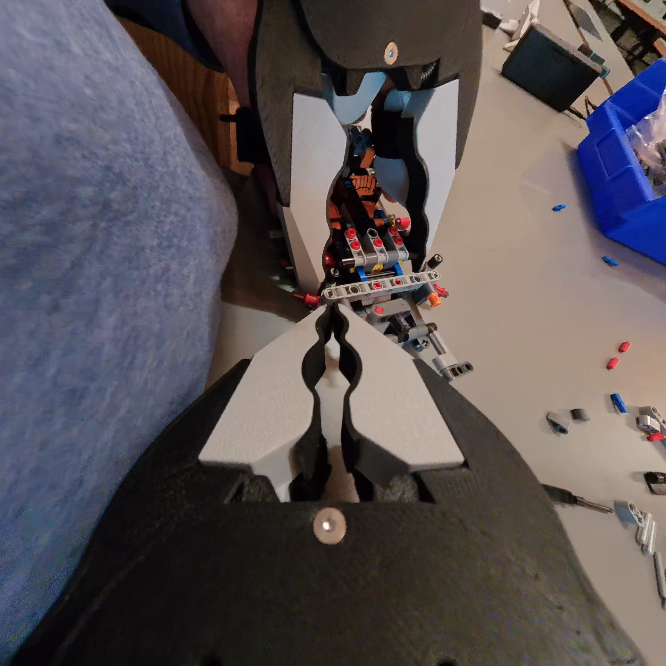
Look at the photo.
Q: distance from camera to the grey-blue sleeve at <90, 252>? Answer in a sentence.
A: From where the picture was taken, the grey-blue sleeve at <90, 252> is about 57 millimetres away.
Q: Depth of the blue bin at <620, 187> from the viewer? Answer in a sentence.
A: Seen from the camera, the blue bin at <620, 187> lies at a depth of 322 millimetres.
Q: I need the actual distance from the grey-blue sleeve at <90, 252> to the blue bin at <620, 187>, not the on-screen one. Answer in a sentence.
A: The distance of the grey-blue sleeve at <90, 252> from the blue bin at <620, 187> is about 488 millimetres.
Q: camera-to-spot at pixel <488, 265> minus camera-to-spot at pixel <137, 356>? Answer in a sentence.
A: Along the depth axis, the spot at pixel <488, 265> lies beyond the spot at pixel <137, 356> by 184 millimetres.
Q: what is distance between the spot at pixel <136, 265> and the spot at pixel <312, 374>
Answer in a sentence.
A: The actual distance between the spot at pixel <136, 265> and the spot at pixel <312, 374> is close to 62 millimetres.
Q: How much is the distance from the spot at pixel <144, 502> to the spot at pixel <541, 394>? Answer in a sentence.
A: Between the spot at pixel <144, 502> and the spot at pixel <541, 394>, the distance is 251 millimetres.
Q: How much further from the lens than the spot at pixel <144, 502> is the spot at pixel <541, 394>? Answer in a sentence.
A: The spot at pixel <541, 394> sits deeper in the scene than the spot at pixel <144, 502>, by 156 millimetres.
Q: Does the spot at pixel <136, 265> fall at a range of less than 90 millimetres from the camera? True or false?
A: True.
